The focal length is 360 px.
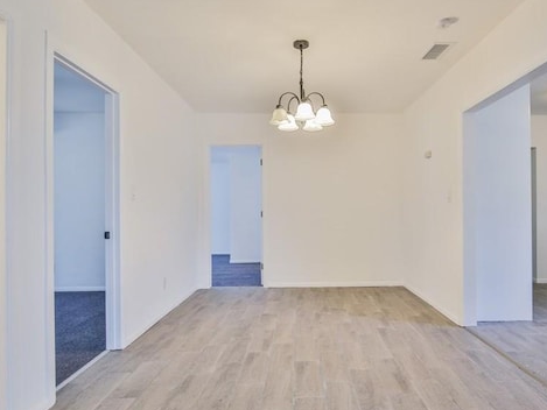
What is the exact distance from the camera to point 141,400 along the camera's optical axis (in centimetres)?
218

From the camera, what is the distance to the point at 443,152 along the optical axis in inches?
146

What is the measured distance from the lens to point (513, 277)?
3385 mm

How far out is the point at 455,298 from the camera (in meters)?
3.39

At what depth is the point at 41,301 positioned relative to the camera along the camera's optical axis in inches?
83.3

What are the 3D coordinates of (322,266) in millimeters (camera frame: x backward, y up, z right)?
(-5190, -910, 738)

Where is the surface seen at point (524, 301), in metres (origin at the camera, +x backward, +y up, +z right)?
(-3.36, -0.98, 2.56)

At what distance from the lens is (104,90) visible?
2.94 meters

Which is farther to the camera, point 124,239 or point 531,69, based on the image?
point 124,239

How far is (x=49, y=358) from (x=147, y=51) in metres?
2.54

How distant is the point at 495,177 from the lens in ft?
11.2

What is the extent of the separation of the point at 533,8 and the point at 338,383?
277cm

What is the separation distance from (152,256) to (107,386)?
145cm

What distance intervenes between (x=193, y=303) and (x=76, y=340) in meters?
1.37

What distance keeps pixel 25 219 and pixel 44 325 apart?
613mm

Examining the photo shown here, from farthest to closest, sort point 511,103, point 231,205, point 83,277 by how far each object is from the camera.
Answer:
point 231,205 → point 83,277 → point 511,103

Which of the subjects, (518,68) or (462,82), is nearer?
(518,68)

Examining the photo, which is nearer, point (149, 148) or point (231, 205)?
point (149, 148)

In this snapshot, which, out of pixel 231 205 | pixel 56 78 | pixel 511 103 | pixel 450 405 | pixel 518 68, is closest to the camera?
pixel 450 405

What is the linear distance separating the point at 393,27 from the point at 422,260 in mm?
2814

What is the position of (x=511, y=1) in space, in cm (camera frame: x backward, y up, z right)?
(-232, 138, 162)

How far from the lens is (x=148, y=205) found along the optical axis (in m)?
3.62

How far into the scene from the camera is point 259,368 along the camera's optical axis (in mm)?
2529
